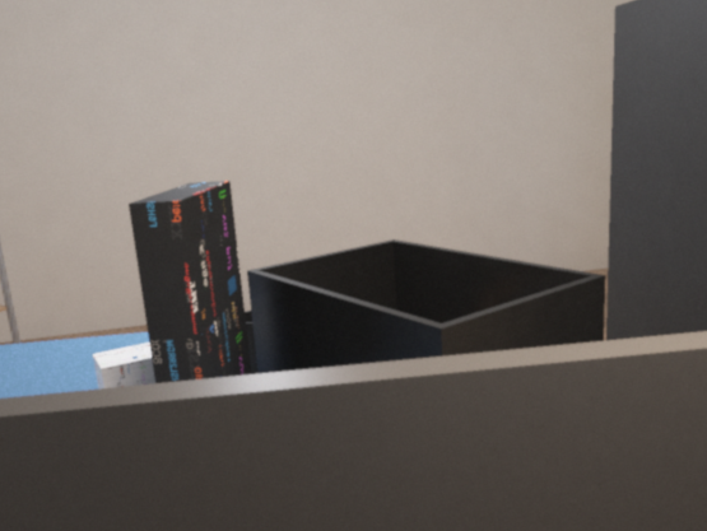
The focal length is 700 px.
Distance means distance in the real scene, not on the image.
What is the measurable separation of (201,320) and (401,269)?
15.74 inches

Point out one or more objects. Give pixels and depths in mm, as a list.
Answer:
- box (191,282): 746 mm

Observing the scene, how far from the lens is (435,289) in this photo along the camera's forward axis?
40.66 inches

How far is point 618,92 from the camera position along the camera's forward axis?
125.8 cm

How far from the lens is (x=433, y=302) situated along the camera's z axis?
1.04 m

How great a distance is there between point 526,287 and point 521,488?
0.61 m

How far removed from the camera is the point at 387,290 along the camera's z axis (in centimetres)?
109.9

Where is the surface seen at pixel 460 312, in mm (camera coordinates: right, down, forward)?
(153, 67, 997)

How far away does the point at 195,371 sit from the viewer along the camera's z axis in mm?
763

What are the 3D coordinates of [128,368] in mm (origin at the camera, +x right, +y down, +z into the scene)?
(-292, 134, 913)

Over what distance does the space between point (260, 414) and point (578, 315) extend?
582 mm

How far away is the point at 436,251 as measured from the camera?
3.331ft

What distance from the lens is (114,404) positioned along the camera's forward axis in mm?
277

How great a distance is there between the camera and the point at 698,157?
101.8cm
